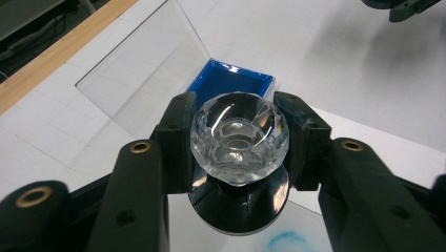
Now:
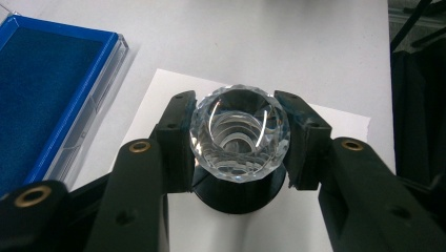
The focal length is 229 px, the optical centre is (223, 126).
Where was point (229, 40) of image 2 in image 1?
[341, 90]
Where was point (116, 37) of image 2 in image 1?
[271, 78]
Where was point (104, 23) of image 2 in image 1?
[257, 69]
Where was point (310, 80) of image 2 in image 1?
[400, 123]
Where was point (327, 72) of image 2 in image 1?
[413, 120]
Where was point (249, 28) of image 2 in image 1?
[355, 84]
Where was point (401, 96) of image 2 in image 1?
out of view
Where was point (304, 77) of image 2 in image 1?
[395, 120]
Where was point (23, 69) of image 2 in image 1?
[218, 91]
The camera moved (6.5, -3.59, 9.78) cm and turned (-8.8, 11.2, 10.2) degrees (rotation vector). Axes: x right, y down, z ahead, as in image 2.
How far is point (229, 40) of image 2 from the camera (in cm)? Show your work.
Match in image 1: (341, 90)
Lens distortion: small
With the camera's turn undone = (341, 90) rotated by (8.8, -11.2, -10.2) degrees = (282, 41)
Shift in x = 282 - 229 = 53 px
Pixels from centre = 282 - 223 = 59 px
Depth = (focal length · move right - pixels from centre · move ahead) / shift = (229 · 6.5 - 59 · 9.78) / 53 = (1488.5 - 577.02) / 53 = 911.48 / 53 = 17.2 cm
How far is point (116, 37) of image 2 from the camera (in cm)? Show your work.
Match in image 1: (271, 78)
Lens distortion: small
With the camera's turn undone = (271, 78) rotated by (8.8, -11.2, -10.2) degrees = (214, 37)
Shift in x = 214 - 116 = 98 px
Pixels from centre = 214 - 223 = -9 px
Depth = (focal length · move right - pixels from centre · move ahead) / shift = (229 · 6.5 - (-9) · 9.78) / 98 = (1488.5 - (-88.02)) / 98 = 1576.52 / 98 = 16.1 cm
